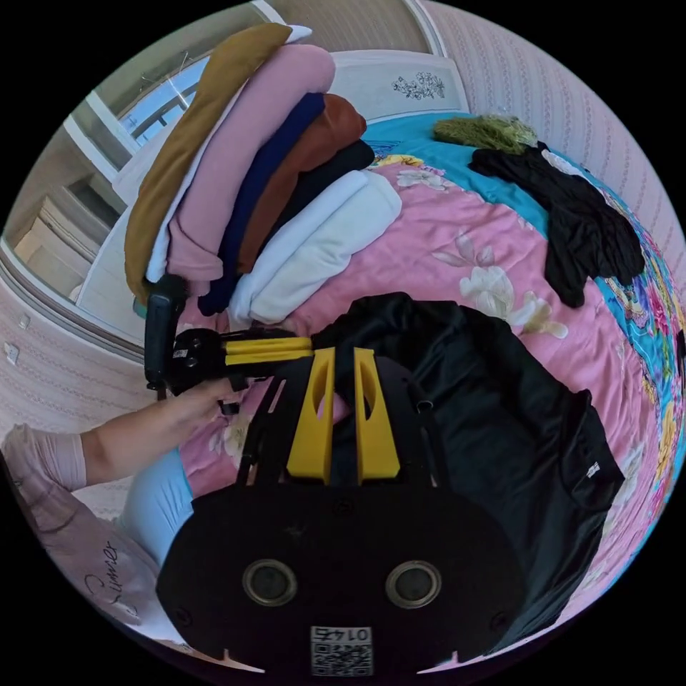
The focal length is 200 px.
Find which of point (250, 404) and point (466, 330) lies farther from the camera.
point (250, 404)

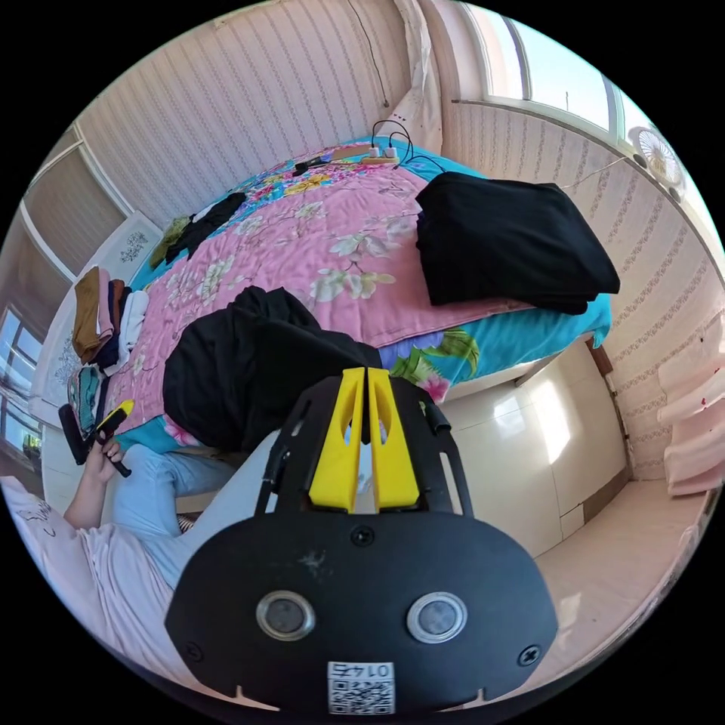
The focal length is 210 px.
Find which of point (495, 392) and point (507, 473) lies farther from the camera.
point (495, 392)

